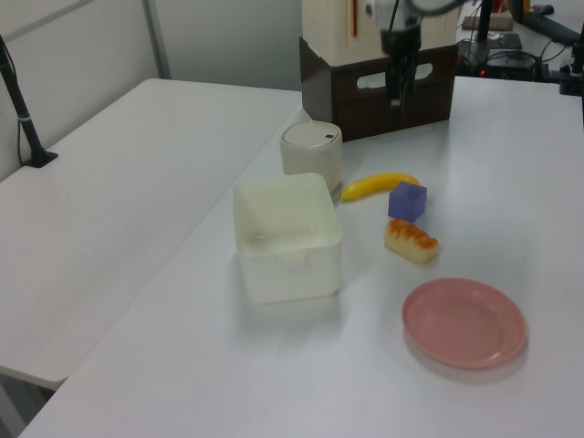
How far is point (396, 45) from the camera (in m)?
1.03
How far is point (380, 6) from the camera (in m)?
1.00
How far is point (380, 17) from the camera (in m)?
1.01
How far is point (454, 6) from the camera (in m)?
0.87
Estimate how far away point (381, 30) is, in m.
1.05
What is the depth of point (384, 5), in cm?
98.9
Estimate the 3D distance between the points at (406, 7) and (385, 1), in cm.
3.9
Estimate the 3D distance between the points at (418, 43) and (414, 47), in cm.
1.2
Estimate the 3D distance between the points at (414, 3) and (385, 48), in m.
0.18
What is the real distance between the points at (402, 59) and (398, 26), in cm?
7.2
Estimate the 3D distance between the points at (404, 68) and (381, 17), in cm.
11.2
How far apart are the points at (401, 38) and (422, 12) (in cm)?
13.0
